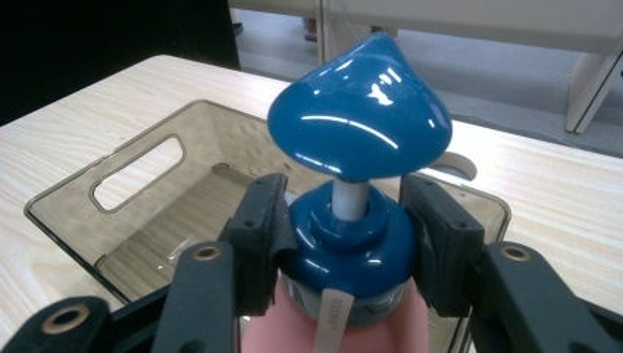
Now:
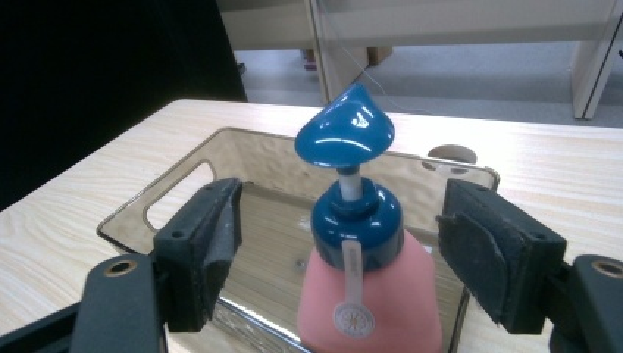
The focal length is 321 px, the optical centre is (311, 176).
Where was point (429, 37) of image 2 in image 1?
[438, 25]
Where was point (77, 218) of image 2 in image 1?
[22, 178]
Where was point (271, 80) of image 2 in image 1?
[267, 46]
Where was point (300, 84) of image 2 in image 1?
[298, 55]
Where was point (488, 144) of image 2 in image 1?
[491, 158]
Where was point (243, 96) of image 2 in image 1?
[235, 60]
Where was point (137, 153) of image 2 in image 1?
[104, 110]
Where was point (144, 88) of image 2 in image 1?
[128, 35]
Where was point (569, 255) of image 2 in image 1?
hidden
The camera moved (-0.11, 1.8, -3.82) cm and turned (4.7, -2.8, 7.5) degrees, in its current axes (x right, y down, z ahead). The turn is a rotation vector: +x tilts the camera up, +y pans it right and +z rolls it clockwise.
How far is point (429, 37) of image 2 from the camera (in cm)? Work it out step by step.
In image 1: (438, 25)
Lens distortion: small
Without the rotation = (438, 25) rotated by (-4.7, 2.8, -7.5) degrees = (433, 38)
Disparity in x = 433 - 429 = 4 px, too small to triangulate
Depth by eye ≈ 143.0 cm
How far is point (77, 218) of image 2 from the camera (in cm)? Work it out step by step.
In image 1: (22, 178)
Lens distortion: small
Without the rotation = (22, 178) rotated by (-4.7, 2.8, -7.5) degrees = (51, 239)
Disparity in x = 51 - 77 = -26 px
Pixels from centre = 51 - 311 = -260 px
Depth = (focal length * move right - pixels from centre * move ahead) / disparity = (321 * (-0.11) - (-260) * (-3.82)) / (-26) = (-35.31 - 993.2) / (-26) = -1028.51 / (-26) = 39.6 cm
